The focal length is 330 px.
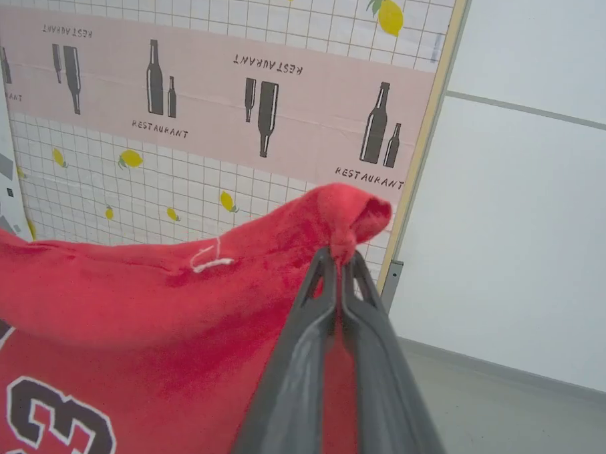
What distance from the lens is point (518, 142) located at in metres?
0.815

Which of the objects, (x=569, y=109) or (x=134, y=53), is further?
(x=134, y=53)

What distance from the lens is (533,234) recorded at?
2.903 ft

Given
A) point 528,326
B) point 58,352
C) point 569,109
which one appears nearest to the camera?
point 58,352

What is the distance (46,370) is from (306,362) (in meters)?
0.207

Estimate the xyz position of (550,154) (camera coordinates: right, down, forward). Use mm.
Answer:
(639, -188, 802)

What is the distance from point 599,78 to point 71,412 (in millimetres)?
1058

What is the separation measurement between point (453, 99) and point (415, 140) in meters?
0.199

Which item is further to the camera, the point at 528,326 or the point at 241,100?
the point at 528,326

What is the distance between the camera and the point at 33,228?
4.058 ft

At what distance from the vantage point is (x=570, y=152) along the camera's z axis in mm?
787

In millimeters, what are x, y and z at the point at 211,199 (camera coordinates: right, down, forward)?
(-258, -79, 968)

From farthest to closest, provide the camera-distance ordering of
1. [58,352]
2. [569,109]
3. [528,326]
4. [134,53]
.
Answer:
[528,326] → [134,53] → [569,109] → [58,352]

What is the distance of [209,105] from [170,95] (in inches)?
4.45

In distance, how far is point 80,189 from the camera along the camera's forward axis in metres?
1.100

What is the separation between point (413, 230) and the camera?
3.229 ft

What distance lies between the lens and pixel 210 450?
0.155 m

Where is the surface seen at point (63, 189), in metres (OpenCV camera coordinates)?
(-0.781, -0.123, 1.124)

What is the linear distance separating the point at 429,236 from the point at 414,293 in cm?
20.7

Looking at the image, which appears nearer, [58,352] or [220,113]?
[58,352]

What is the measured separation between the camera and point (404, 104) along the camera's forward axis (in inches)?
28.75

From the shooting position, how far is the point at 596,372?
3.189ft

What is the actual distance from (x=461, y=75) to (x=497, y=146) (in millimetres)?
211
